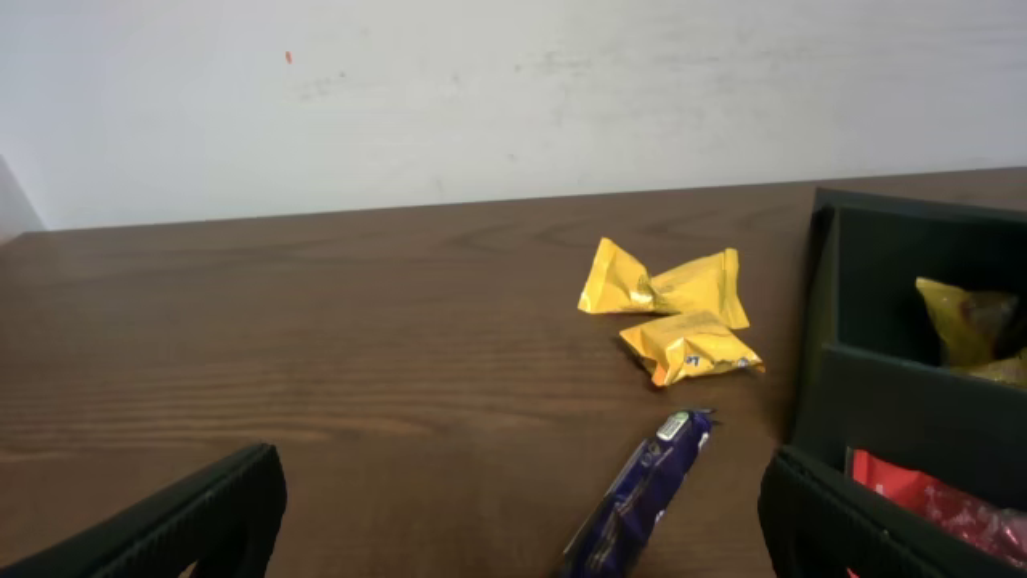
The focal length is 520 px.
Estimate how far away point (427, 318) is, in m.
0.412
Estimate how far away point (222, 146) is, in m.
0.570
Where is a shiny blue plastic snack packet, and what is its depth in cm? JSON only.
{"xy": [612, 538], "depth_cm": 21.6}
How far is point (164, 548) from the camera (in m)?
0.066
